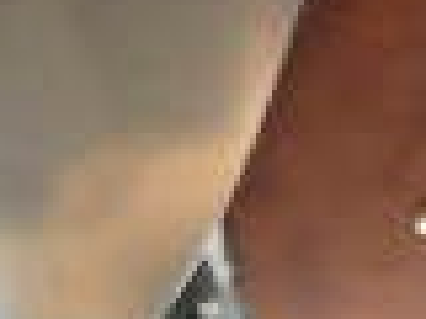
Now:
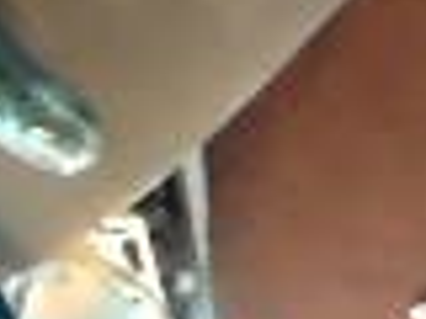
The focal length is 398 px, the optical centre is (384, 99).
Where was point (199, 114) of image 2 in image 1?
[142, 313]
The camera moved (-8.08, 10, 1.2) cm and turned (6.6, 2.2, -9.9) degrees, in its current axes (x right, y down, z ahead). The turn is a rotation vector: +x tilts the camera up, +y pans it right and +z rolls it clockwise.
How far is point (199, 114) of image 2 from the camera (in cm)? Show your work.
Match in image 1: (142, 313)
Lens distortion: too large to triangulate
Estimated depth ≈ 14.1 cm
